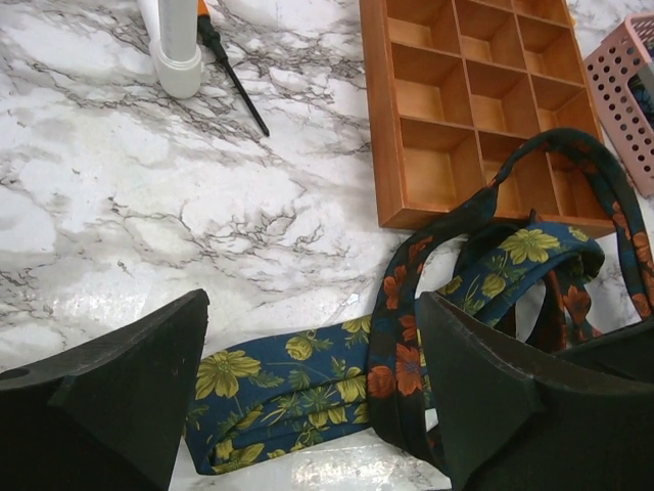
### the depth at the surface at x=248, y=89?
about 375 mm

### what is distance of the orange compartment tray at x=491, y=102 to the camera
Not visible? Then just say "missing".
about 464 mm

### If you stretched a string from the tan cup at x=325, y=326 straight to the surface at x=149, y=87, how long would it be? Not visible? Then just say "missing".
missing

